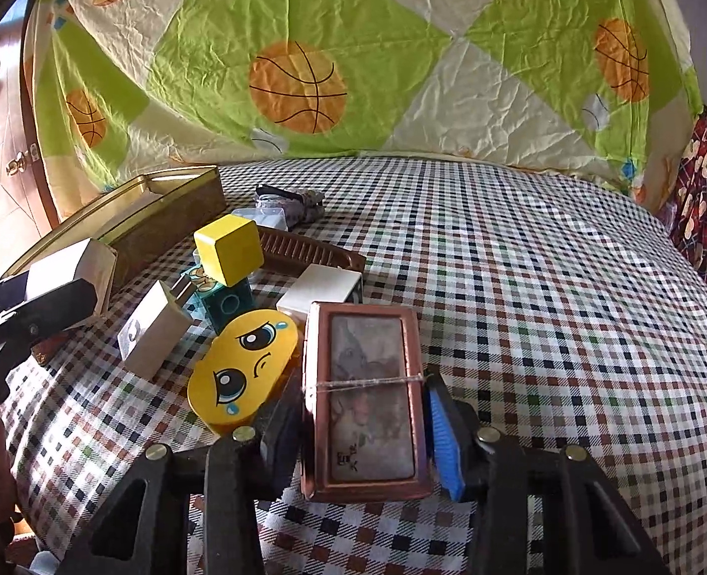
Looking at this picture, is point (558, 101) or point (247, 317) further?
point (558, 101)

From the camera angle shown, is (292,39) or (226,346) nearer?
(226,346)

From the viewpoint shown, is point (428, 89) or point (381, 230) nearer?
point (381, 230)

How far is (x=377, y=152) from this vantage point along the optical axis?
451mm

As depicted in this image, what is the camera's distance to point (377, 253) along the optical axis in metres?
0.237

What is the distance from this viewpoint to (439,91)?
14.44 inches

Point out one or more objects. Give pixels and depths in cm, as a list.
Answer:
- white plug adapter (154,330): 13.6 cm
- yellow cube (229,247): 14.8 cm
- teal block (226,302): 16.6 cm
- white block (323,287): 15.4 cm
- flat copper case (368,392): 9.7 cm
- tin (162,203): 24.5 cm

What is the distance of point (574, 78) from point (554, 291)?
399mm

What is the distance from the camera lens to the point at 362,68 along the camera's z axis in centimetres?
36.0

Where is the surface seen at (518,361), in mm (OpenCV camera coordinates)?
(90, 40, 146)

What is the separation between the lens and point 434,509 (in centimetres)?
9.1

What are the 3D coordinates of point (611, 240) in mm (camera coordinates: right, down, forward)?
(282, -55, 244)

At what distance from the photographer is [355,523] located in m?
0.090

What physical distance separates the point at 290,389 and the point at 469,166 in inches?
17.16

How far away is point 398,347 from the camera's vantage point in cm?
10.7

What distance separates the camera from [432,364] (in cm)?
14.9

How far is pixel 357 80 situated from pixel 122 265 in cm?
38.5

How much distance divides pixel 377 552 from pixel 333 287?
0.122m
